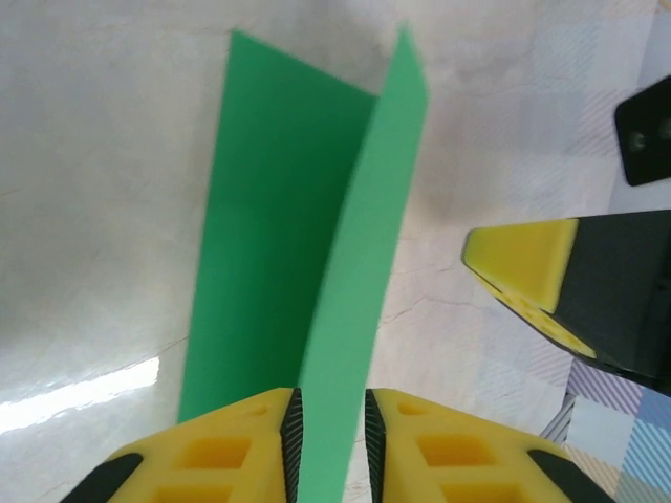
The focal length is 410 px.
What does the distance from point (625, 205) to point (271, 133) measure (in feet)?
1.885

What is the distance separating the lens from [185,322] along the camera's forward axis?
0.424 ft

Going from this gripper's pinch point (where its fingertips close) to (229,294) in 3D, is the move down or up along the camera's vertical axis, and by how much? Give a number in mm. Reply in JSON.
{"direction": "up", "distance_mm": 21}

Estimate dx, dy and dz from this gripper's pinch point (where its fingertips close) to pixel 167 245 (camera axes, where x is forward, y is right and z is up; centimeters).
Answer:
(2.7, -4.8, 3.7)

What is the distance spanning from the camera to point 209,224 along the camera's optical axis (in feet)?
0.419

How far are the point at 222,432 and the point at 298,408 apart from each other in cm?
2.2

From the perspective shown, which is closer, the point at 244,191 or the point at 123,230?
the point at 123,230

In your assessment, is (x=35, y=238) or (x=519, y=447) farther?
(x=35, y=238)

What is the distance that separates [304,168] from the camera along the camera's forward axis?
0.149 metres

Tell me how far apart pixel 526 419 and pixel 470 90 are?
384 millimetres

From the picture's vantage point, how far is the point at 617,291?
0.140m

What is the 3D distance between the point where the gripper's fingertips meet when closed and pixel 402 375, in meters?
0.150

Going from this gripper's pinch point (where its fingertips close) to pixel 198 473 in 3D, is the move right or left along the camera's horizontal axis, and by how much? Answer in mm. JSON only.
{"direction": "left", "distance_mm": 19}

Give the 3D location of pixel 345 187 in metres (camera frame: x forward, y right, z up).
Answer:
(0.166, 0.006, 0.026)

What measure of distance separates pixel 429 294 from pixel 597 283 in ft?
0.330

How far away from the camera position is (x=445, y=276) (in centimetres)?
24.3

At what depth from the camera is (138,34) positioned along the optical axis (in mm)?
102

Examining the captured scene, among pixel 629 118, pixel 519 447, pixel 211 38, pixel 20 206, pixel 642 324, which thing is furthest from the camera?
pixel 629 118

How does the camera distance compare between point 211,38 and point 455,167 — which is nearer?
point 211,38

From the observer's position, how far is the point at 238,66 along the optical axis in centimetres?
12.2

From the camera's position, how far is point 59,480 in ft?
0.369

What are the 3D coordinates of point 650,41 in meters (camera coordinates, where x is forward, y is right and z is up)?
(0.464, 0.365, 0.241)

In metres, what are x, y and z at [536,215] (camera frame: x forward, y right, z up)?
(0.329, 0.166, 0.030)

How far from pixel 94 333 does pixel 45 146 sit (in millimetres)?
49

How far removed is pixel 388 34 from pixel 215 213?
103mm

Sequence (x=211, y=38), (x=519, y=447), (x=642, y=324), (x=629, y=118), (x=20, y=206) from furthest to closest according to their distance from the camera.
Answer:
(x=629, y=118), (x=642, y=324), (x=211, y=38), (x=20, y=206), (x=519, y=447)

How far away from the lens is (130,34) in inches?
3.96
